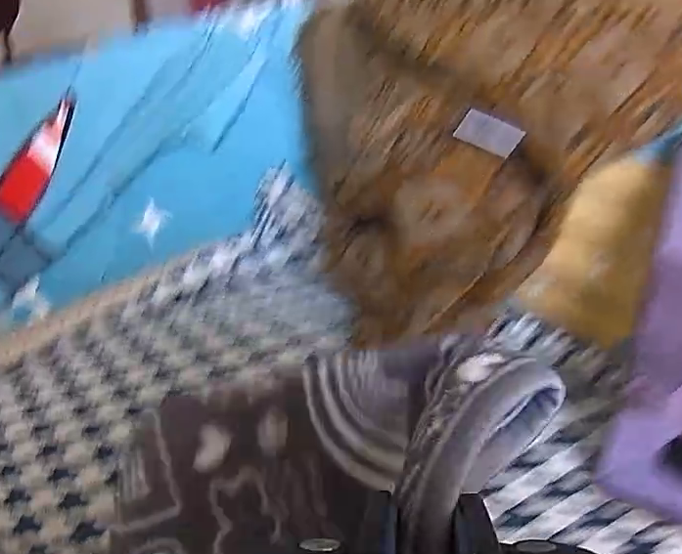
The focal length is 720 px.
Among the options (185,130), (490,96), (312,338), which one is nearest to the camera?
(490,96)

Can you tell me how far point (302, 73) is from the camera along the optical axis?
482 mm

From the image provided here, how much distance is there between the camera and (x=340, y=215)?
36.8 cm

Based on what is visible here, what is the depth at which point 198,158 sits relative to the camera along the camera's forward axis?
20.14 inches

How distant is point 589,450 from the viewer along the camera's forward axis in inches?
11.71

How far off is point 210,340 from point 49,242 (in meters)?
0.140

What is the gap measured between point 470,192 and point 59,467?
0.233 metres

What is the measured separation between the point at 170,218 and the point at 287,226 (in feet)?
0.278

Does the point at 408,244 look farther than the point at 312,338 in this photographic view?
No

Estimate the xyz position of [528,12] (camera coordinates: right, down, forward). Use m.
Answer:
(0.082, -0.121, 0.305)

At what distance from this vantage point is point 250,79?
0.521 meters

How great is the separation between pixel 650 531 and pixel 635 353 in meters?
0.073

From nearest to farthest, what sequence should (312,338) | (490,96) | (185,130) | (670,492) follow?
(670,492) < (490,96) < (312,338) < (185,130)

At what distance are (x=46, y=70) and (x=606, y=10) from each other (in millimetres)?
361

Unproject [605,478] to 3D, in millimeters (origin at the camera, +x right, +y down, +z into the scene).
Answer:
(107, 82, 276)

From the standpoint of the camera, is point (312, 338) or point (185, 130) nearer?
point (312, 338)

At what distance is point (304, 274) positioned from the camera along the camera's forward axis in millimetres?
497

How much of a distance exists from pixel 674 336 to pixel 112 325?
33.5cm

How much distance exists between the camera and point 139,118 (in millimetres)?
488

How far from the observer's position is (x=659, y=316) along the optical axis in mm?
273

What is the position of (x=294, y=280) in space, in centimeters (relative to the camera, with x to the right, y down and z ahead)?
(-3.1, 0.2, 48.9)

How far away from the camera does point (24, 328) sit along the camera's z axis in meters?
0.449

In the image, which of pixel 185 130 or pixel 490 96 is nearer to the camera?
pixel 490 96
